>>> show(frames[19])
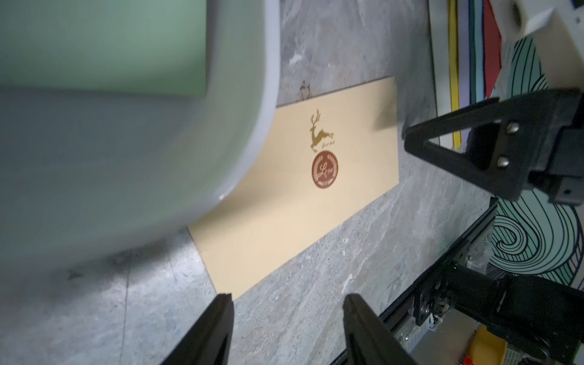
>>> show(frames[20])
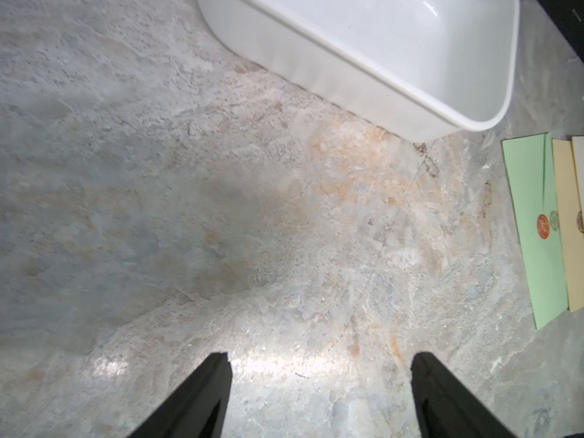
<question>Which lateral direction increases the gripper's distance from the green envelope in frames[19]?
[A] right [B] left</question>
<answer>A</answer>
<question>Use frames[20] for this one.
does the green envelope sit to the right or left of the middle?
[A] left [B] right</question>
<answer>B</answer>
